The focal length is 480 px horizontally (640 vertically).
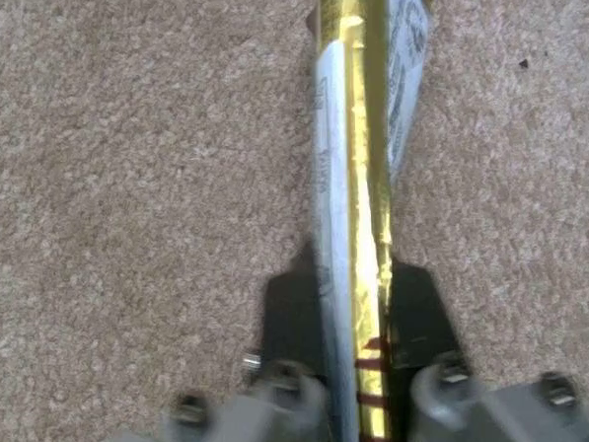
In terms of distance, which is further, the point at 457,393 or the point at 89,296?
the point at 89,296

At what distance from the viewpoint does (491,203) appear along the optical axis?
14.3 cm

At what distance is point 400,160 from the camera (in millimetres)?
137

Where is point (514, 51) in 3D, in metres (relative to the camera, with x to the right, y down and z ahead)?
(0.069, -0.040, 0.151)

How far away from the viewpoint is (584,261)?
0.464 ft

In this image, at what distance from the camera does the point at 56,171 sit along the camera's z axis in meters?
0.139

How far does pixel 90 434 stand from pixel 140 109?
7.1 cm

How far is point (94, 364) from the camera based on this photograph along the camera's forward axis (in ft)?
0.430

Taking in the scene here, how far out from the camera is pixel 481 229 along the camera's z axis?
14.1 centimetres

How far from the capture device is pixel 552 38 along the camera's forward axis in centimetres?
15.2

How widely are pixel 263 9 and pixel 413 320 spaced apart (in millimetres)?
87

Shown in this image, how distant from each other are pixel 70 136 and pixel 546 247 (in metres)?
0.143

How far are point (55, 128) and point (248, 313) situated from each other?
0.070 metres

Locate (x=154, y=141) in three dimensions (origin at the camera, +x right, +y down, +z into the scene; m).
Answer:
(-0.041, -0.017, 0.142)

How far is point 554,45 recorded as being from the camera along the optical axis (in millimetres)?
152

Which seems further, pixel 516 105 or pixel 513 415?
pixel 516 105

